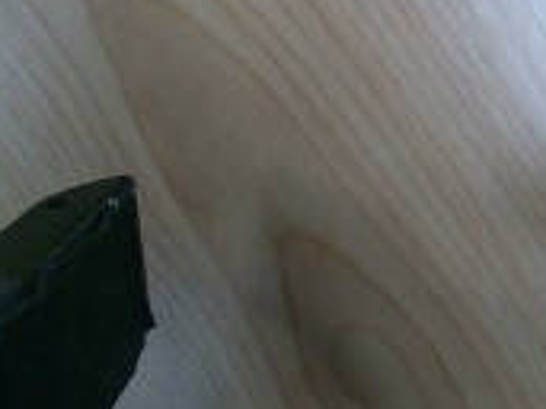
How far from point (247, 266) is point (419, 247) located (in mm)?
31

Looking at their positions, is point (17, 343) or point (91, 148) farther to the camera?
point (91, 148)

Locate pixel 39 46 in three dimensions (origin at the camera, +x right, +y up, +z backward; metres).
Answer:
(-0.039, 0.027, -0.125)

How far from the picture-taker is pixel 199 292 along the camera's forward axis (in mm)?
130

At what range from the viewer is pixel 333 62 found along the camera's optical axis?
0.393 feet

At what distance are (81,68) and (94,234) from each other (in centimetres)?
5.1

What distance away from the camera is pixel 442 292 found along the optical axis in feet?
0.411

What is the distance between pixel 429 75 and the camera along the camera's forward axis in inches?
4.65

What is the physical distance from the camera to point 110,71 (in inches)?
4.88

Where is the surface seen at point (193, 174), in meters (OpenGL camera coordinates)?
(-0.013, 0.005, -0.126)

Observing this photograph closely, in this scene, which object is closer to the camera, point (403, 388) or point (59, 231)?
point (59, 231)

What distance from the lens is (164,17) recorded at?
0.398 ft

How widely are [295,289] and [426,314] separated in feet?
0.080

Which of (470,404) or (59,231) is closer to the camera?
(59,231)

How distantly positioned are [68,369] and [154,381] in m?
0.058

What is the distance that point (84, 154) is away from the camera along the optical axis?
5.01 inches

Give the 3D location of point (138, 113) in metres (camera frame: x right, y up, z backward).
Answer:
(-0.022, 0.016, -0.125)

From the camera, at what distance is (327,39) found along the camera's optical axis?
0.391ft

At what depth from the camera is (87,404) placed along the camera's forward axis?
82 millimetres

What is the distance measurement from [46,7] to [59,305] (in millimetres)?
66
